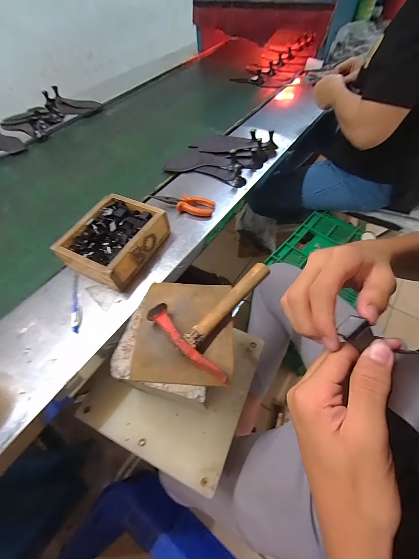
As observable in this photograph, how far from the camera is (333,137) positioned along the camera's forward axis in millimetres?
800

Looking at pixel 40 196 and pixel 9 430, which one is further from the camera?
pixel 40 196

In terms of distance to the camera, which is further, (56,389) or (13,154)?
(13,154)

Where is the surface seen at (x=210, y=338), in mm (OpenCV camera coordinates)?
(1, 89, 363)

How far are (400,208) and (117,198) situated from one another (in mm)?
832

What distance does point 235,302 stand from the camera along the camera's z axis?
0.382m

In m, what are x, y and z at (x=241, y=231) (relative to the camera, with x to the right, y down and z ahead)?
(0.167, -0.248, 1.235)

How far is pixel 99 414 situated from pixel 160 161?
2.237 feet

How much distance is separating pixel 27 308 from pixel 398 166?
3.210 ft

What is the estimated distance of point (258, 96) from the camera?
3.272 feet

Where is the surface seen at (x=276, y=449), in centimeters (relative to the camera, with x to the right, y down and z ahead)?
(12.7, 32.1, 45.1)

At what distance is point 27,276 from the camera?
523 mm

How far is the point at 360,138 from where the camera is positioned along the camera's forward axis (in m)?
0.533

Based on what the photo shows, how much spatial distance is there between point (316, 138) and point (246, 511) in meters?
1.054

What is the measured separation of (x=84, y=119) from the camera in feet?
3.007

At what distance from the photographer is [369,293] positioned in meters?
0.184

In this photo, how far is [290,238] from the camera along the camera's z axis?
793 mm

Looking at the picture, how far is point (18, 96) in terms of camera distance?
147.5cm

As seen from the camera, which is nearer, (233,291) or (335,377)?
(335,377)

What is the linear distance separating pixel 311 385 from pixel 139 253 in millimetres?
380

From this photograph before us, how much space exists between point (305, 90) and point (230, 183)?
632 mm

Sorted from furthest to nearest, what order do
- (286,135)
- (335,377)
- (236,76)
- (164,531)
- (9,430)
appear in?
1. (236,76)
2. (286,135)
3. (164,531)
4. (9,430)
5. (335,377)

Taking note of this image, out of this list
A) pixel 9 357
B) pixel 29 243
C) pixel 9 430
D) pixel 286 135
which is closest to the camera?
pixel 9 430
